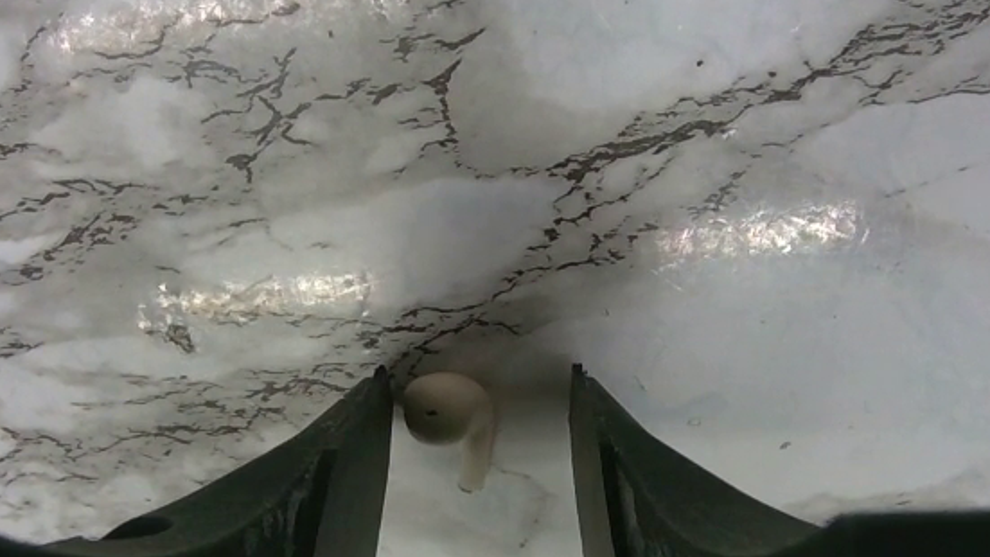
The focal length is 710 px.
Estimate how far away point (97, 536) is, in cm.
17.6
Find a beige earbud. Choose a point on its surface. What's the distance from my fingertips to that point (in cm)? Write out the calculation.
Where the fingertips would meet: at (478, 395), depth ≈ 14.9 cm
Beige earbud: at (450, 410), depth ≈ 14.9 cm
Ahead = object depth − fingertip depth = 14.9 − 14.9 = 0.0 cm
Right of the fingertips ≈ -0.6 cm
Down from the fingertips ≈ 0.3 cm
Distance = √(ahead² + right² + down²) = √(0.0² + (-0.6)² + 0.3²) = 0.7 cm
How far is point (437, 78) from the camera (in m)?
0.13
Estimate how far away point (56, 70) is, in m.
0.13
